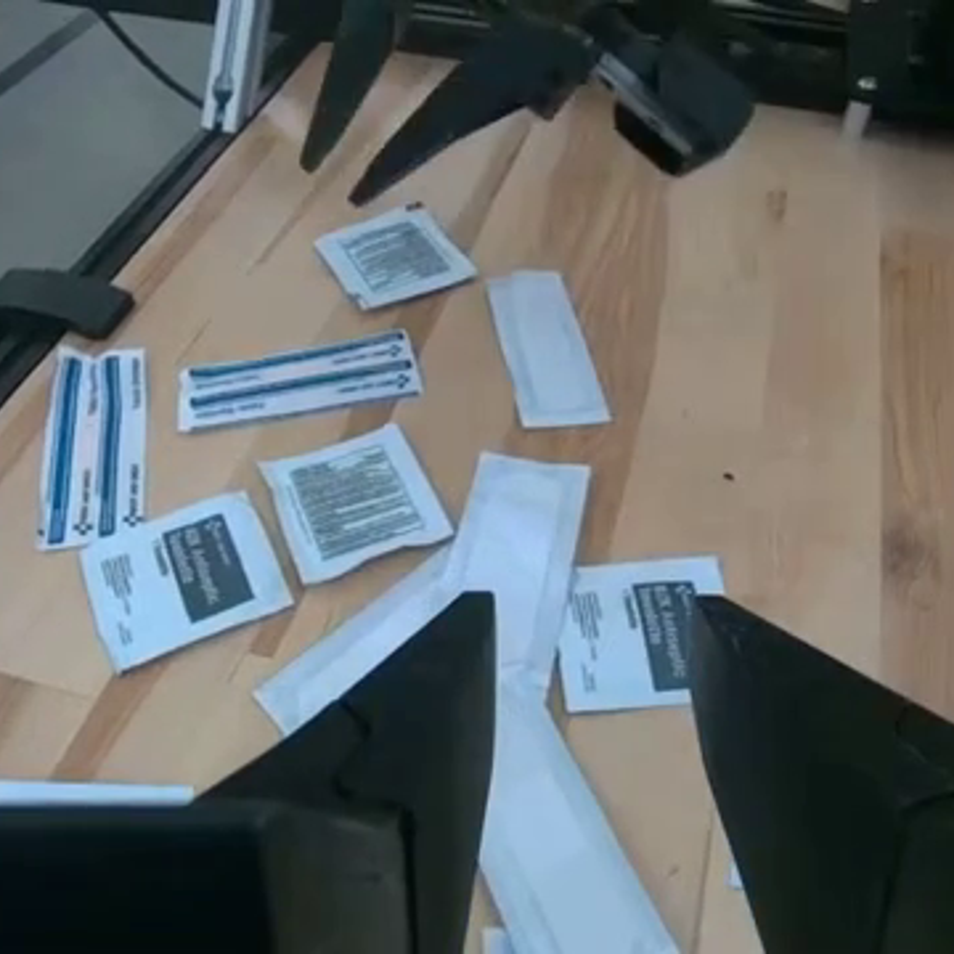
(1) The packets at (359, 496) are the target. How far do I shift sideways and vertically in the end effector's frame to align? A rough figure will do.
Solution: left by 6 cm, down by 5 cm
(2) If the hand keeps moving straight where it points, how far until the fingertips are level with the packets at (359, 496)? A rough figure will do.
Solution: 18 cm
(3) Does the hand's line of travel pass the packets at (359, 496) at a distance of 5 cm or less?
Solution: no
